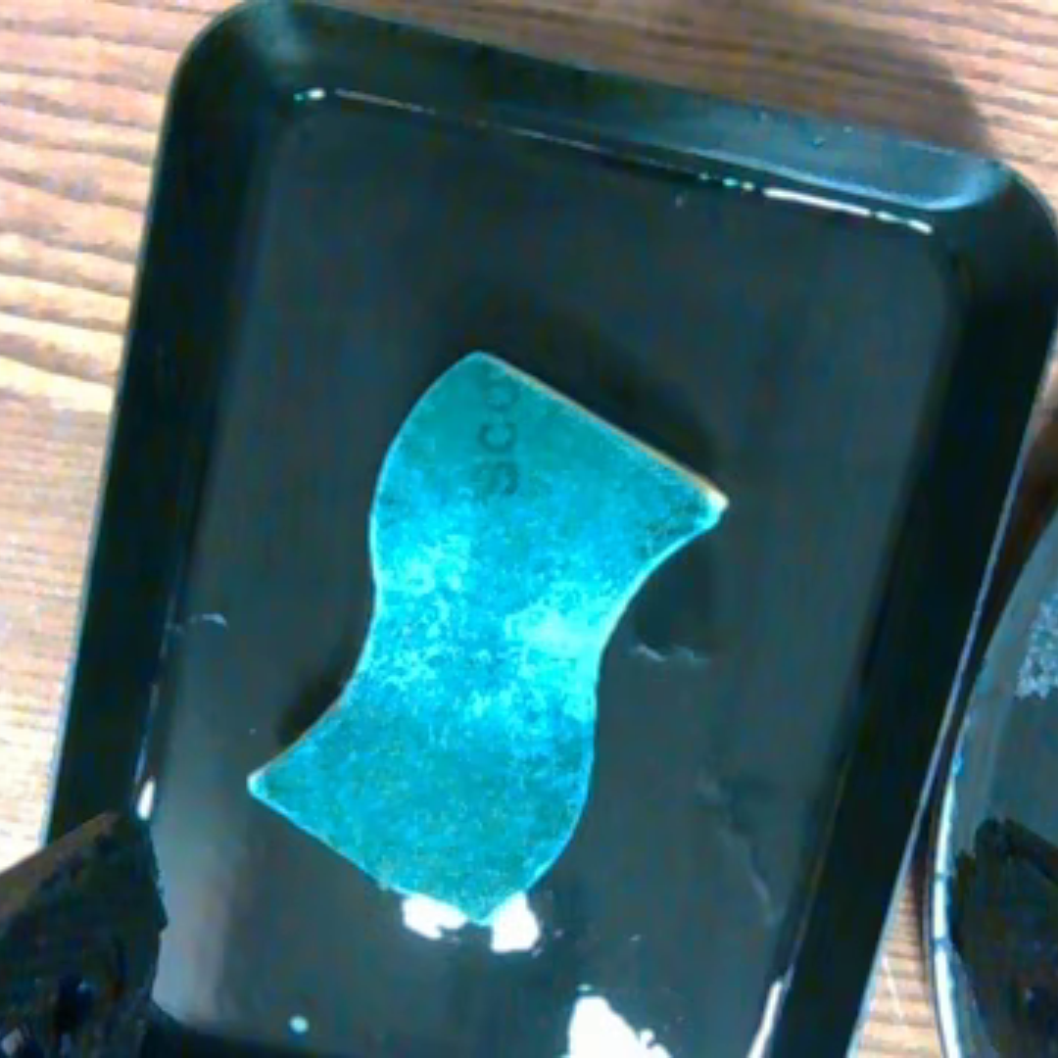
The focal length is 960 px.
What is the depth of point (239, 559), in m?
0.238
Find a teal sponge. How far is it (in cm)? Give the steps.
Location: (489, 630)
Endpoints: (370, 878), (588, 412)
Apparent size = √((588 − 370)² + (878 − 412)²) = 514 px
Real size ≈ 11.5 cm
Distance = focal length × real size / apparent size = 960 × 11.5 / 514 = 21.5 cm
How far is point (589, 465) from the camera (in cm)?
20.4
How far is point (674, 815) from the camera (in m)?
0.245
